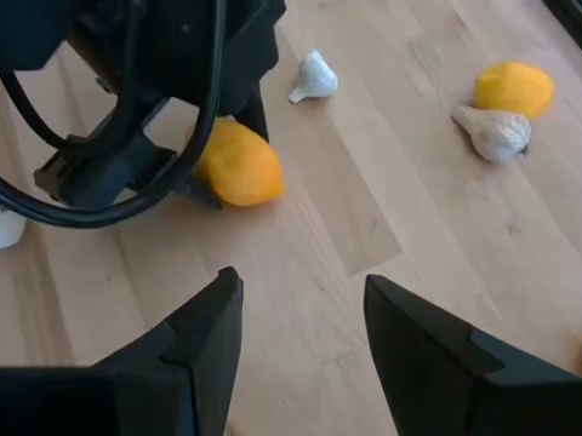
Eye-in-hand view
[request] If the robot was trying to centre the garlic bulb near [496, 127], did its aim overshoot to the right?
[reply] no
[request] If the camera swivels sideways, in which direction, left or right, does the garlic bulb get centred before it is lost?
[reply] right
